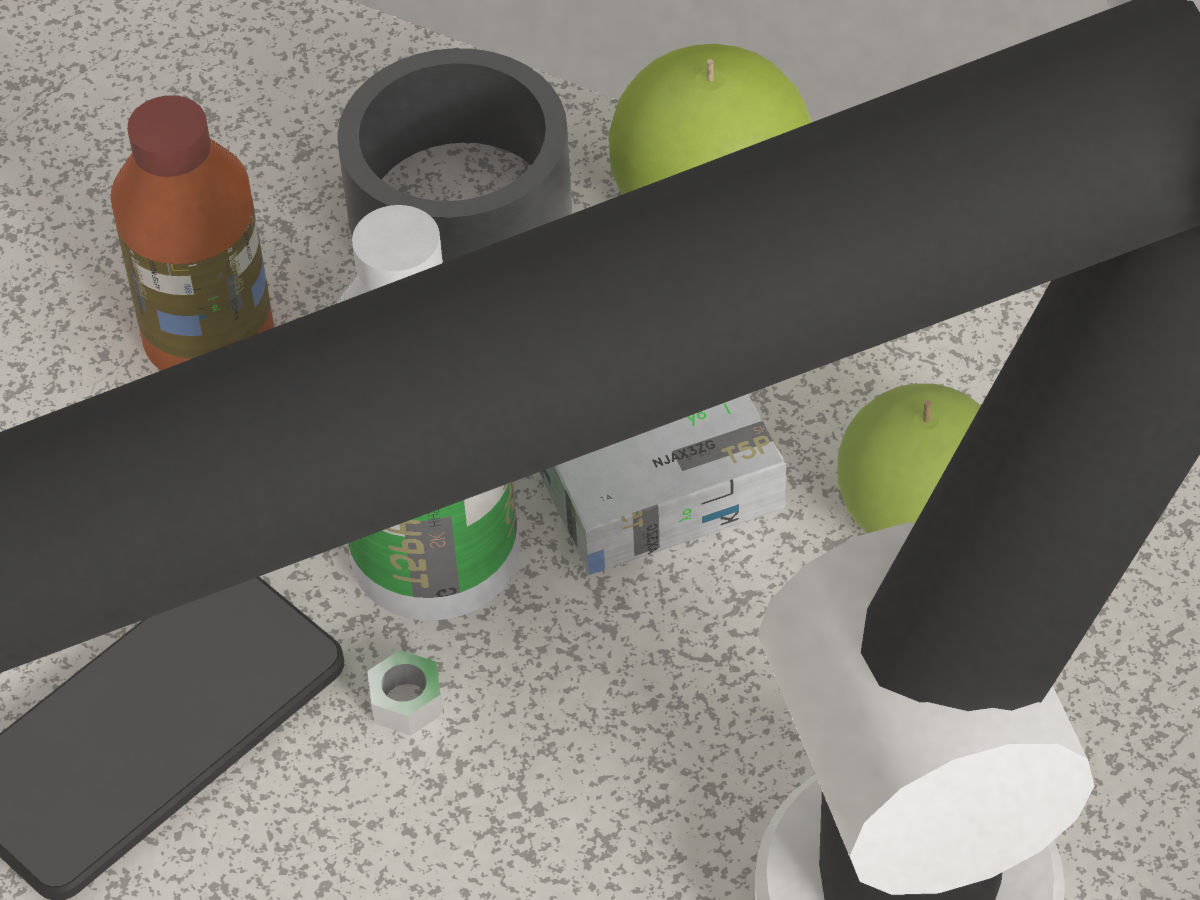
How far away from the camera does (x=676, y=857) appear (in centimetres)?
120.2

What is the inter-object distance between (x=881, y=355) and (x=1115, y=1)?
45.6 centimetres

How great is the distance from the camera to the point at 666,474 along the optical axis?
1.270 meters

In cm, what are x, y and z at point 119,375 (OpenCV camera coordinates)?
(-19.3, -3.0, 134.7)

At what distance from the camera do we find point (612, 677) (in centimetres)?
125.0

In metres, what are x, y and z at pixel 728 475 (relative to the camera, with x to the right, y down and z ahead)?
(0.049, 0.010, 1.268)

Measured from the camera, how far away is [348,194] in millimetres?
1360

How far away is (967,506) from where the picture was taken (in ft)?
3.230

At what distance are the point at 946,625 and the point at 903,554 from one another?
3.0 cm

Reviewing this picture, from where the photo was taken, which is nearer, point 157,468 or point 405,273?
point 157,468

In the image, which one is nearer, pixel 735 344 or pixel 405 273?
pixel 735 344

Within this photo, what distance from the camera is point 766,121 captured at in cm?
132.5

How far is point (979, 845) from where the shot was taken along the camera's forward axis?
3.477 feet

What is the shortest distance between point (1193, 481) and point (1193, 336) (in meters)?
0.397

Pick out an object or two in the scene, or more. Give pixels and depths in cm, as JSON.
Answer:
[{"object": "nut", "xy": [399, 675], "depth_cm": 124.6}, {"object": "bottle", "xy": [188, 235], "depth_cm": 127.5}]

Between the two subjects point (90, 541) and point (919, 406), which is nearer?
point (90, 541)

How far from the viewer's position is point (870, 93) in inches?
89.56

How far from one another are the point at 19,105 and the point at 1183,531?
20.89 inches
